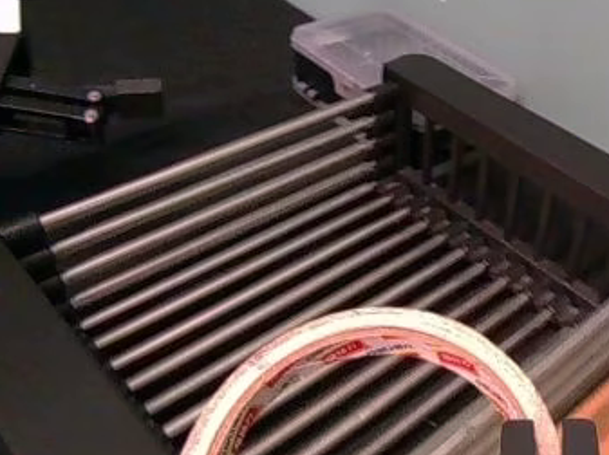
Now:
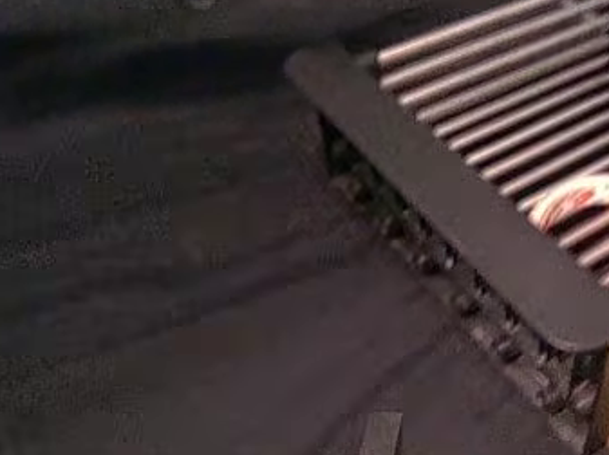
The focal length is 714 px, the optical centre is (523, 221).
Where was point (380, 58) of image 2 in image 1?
[44, 222]
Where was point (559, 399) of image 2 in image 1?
out of view
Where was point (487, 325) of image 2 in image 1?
out of view
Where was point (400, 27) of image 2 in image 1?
[132, 157]
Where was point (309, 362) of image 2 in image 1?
out of view
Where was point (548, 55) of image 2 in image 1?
[295, 189]
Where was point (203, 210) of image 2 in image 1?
out of view
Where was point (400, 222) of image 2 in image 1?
hidden
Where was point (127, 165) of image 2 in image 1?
out of view
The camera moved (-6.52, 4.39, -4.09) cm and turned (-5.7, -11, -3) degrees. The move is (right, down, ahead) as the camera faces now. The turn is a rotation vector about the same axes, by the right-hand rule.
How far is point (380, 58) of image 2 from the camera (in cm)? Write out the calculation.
Match in image 1: (44, 222)
Lens distortion: too large to triangulate
Depth ≈ 36.5 cm
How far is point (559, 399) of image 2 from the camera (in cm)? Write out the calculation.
Match in image 1: out of view, so can't triangulate
Depth ≈ 29.4 cm
